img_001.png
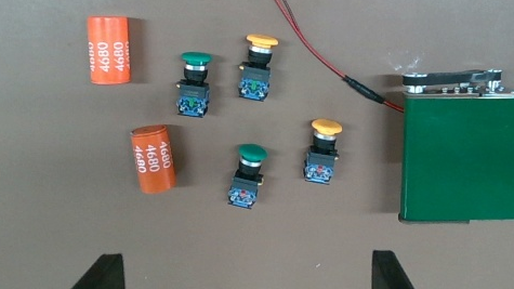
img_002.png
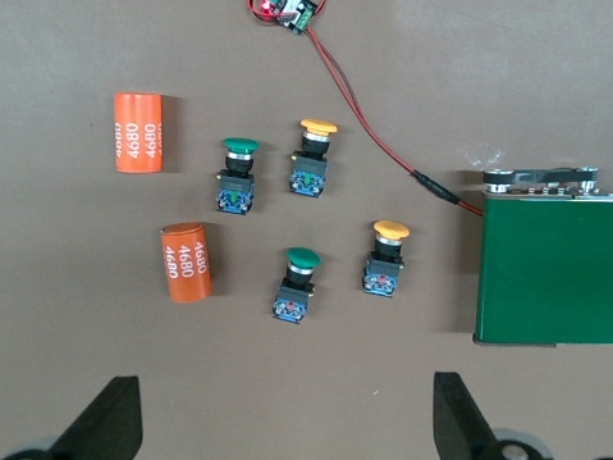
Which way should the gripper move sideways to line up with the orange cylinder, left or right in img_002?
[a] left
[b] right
a
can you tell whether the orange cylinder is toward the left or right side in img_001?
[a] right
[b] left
b
